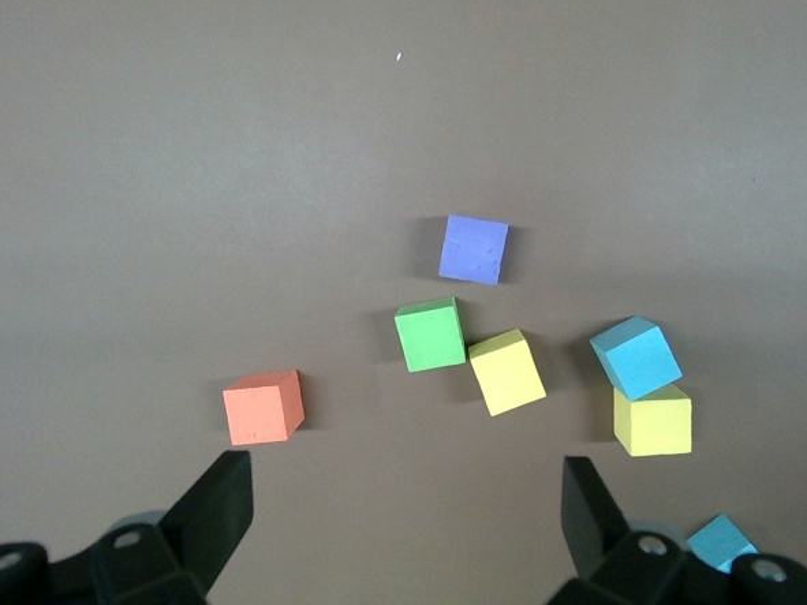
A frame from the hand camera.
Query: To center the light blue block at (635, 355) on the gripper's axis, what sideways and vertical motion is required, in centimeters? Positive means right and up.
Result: [+20.4, -4.2]
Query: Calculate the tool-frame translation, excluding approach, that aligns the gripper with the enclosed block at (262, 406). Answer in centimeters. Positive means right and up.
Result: [-17.3, -9.7]
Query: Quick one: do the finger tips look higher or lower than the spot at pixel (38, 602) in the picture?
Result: higher
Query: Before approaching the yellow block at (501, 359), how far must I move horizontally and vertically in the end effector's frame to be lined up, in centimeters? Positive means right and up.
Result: [+7.1, -4.7]
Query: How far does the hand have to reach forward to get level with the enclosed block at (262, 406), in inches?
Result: 14.5
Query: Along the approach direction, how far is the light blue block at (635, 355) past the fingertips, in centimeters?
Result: 36.2
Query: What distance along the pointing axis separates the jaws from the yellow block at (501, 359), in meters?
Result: 0.366
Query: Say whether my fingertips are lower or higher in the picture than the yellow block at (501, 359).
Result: lower
